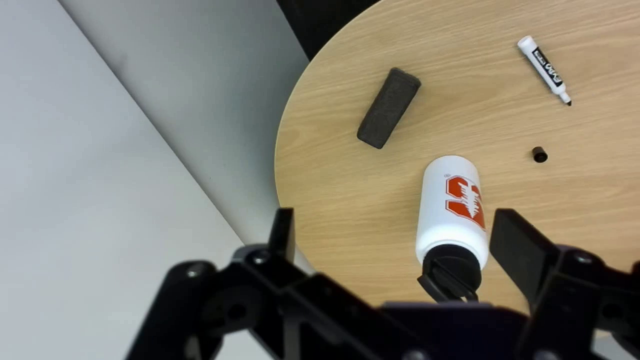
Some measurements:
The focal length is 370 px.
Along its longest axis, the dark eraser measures 12.7 cm.
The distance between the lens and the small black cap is 55.5 cm.
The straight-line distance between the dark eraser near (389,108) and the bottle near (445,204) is 17.6 cm.
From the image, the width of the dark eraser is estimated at 5.1 cm.
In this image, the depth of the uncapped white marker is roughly 49.8 cm.
